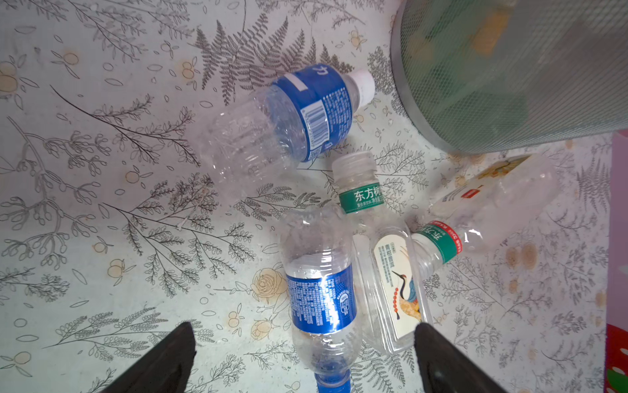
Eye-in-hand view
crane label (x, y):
(x=394, y=284)
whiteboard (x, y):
Not visible.
